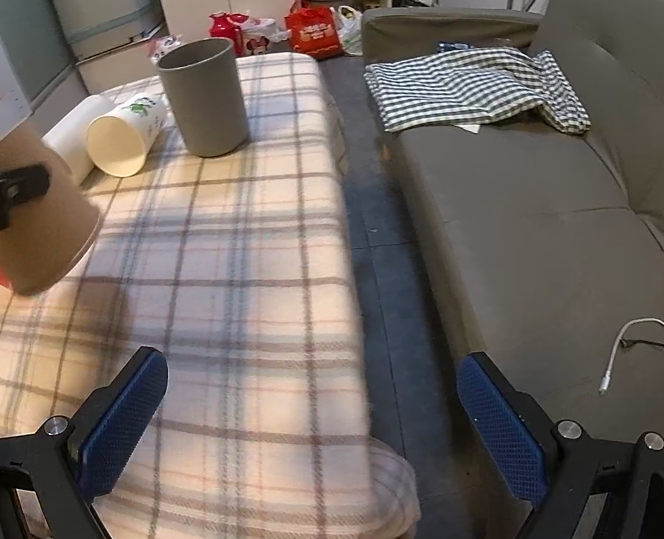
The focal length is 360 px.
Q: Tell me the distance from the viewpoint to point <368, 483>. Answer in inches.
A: The distance between the lens and point <368, 483> is 6.4 inches.
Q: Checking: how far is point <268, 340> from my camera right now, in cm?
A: The camera is separated from point <268, 340> by 21.2 centimetres.
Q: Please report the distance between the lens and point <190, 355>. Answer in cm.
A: Relative to the camera, point <190, 355> sits at a depth of 20.7 centimetres.
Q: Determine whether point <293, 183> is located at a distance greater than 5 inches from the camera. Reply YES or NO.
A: YES
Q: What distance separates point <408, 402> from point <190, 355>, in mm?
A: The Euclidean distance from point <408, 402> to point <190, 355> measures 552 millimetres.
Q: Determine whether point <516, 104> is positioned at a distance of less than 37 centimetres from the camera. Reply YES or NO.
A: NO
